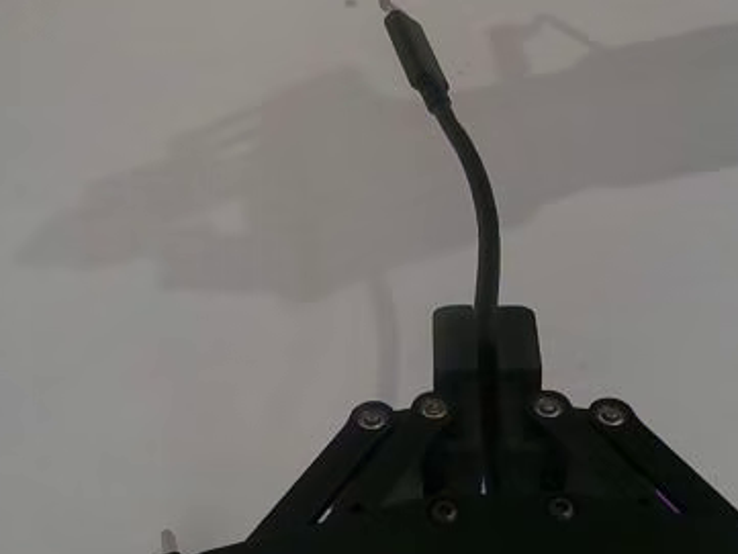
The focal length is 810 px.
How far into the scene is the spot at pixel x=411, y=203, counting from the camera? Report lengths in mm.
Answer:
285 mm or so.
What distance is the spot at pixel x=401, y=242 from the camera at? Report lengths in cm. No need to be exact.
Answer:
Roughly 28 cm from the viewpoint.
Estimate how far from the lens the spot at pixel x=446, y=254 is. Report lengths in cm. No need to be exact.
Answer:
About 27 cm from the camera.
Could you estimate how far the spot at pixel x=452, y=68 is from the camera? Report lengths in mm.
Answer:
Roughly 317 mm.
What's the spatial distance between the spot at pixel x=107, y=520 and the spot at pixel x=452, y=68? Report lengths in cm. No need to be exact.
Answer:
approx 20 cm
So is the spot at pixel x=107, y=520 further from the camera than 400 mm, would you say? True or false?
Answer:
False
